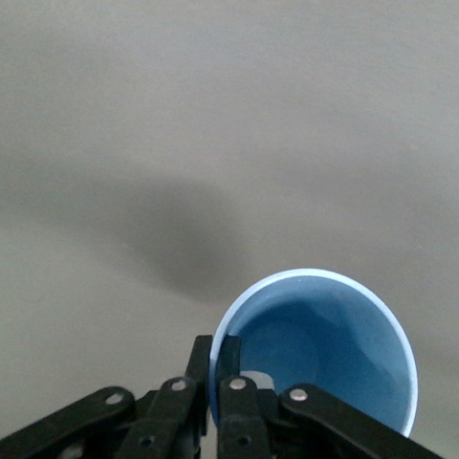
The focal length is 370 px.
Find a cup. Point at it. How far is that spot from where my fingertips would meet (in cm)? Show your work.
Where the fingertips would meet: at (218, 373), depth: about 16.4 cm
Cup: at (310, 325), depth: about 20.9 cm
Ahead = object depth - fingertip depth = 20.9 - 16.4 = 4.5 cm
Right of the fingertips: about 4.9 cm
Down from the fingertips: about -1.0 cm
Total distance = sqrt(ahead^2 + right^2 + down^2) = sqrt(4.5^2 + 4.9^2 + (-1.0)^2) = 6.7 cm
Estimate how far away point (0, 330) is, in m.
0.376
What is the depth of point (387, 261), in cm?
30.9
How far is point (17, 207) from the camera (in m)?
0.307
